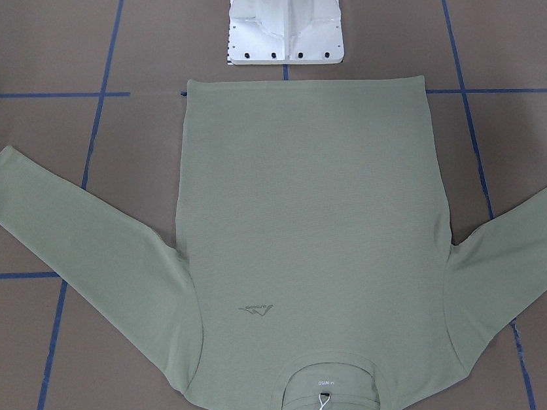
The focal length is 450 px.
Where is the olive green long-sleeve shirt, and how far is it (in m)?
(313, 231), 0.860 m
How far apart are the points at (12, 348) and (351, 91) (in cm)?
80.3
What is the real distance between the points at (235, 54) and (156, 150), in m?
0.285
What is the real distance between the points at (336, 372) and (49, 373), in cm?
47.5
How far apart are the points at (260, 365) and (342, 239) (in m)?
0.268
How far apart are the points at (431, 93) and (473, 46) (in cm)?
18.6
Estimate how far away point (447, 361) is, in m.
0.771
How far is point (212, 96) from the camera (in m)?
0.972
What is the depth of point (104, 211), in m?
0.855
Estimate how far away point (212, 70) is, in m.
1.014
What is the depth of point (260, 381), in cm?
74.9
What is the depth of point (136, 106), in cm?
96.6
